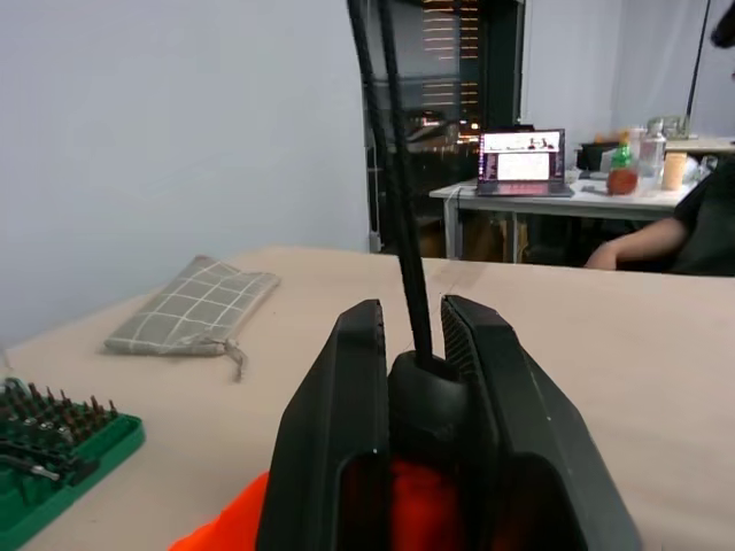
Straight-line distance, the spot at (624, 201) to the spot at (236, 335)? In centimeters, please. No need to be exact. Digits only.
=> 115
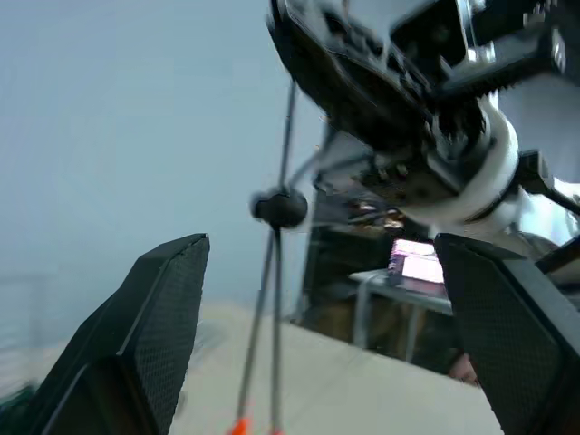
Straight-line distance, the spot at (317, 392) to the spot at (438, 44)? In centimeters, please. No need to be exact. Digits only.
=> 52
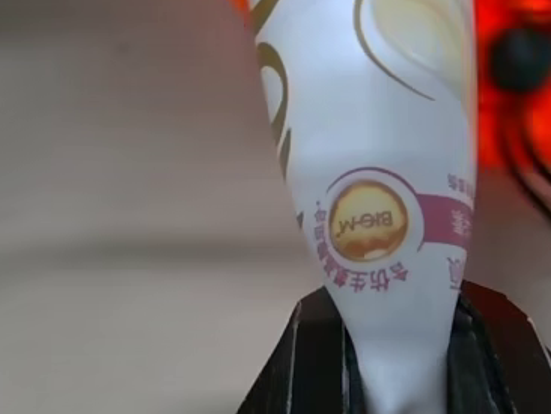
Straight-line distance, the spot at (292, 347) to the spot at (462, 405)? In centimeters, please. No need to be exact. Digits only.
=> 2
